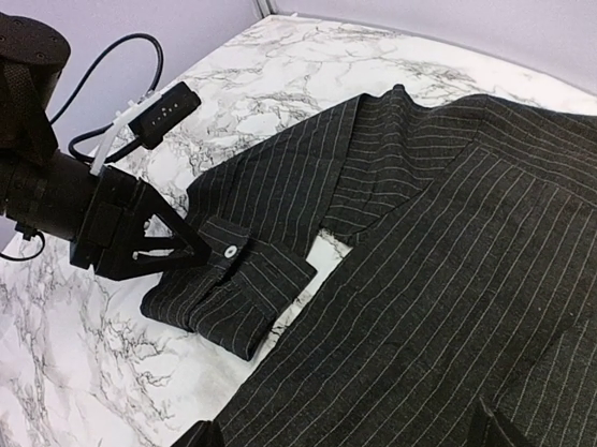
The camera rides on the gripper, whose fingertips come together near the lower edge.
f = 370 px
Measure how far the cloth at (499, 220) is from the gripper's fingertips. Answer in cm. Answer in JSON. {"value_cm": 21}
